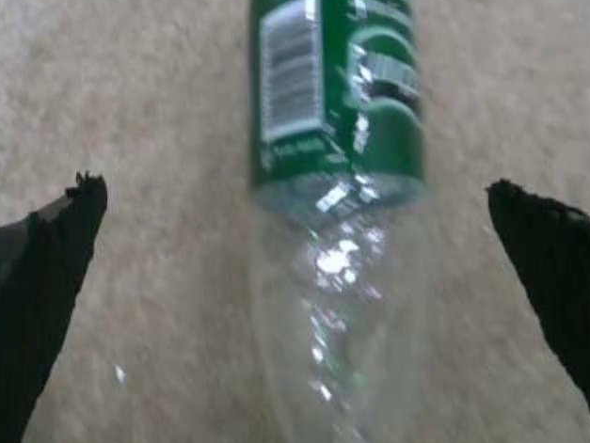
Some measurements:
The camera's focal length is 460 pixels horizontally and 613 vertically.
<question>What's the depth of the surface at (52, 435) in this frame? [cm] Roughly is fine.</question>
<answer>18 centimeters.</answer>
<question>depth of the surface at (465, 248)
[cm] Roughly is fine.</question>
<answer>19 centimeters.</answer>
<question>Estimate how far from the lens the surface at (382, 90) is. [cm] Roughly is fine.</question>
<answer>14 centimeters.</answer>
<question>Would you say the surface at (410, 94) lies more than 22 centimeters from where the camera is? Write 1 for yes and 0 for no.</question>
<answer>0</answer>
